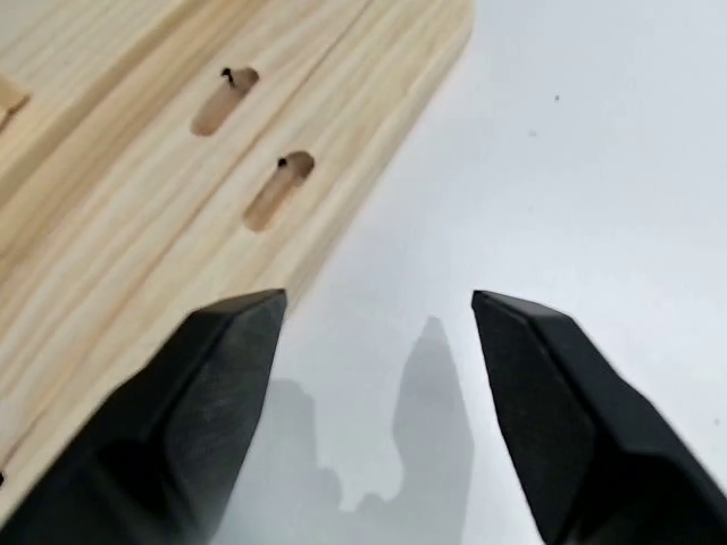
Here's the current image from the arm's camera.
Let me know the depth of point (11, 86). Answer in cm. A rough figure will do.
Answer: 13 centimeters.
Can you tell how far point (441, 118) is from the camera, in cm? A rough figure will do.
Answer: 15 centimeters.
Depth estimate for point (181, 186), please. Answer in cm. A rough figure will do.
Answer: 12 centimeters.
